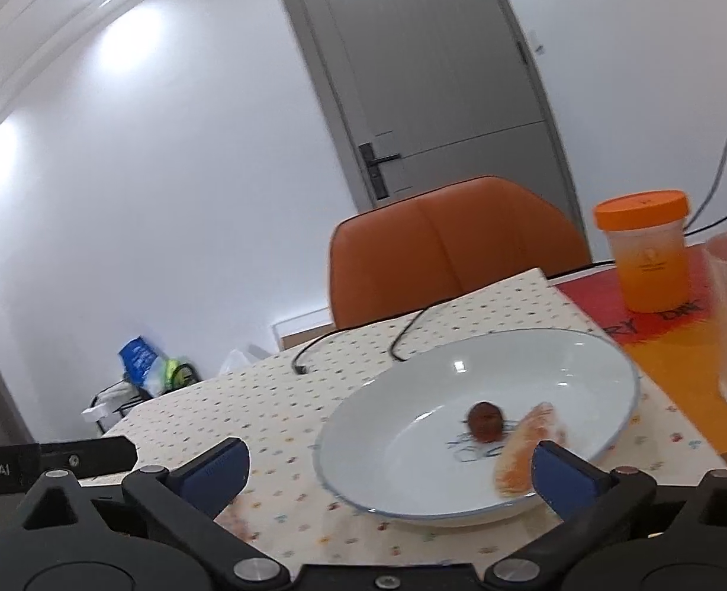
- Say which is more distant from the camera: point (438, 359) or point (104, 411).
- Of point (438, 359) and point (104, 411), the more remote from the camera is point (104, 411).
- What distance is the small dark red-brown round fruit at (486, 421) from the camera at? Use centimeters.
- The small dark red-brown round fruit at (486, 421) sits 27.0 centimeters from the camera.
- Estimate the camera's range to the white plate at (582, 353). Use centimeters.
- From the viewpoint of this photo, the white plate at (582, 353) is 28.3 centimeters away.
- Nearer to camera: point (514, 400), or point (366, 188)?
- Between point (514, 400) and point (366, 188), the lens is nearest to point (514, 400).
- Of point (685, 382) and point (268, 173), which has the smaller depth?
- Comparing point (685, 382) with point (268, 173), the nearer to the camera is point (685, 382).
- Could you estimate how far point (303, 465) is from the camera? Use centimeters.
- From where the picture was taken, point (303, 465) is about 33.2 centimeters away.
